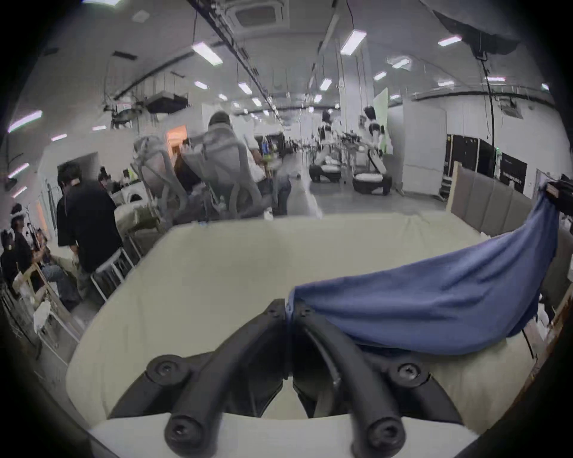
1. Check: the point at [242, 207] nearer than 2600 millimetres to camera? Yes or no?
yes
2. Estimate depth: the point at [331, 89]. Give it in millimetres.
5332 millimetres
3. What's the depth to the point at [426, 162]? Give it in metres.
2.269 metres
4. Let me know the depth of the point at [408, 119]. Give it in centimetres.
199.2 centimetres
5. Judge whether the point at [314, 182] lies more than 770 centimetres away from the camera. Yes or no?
no
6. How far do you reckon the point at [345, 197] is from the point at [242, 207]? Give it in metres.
1.931 metres
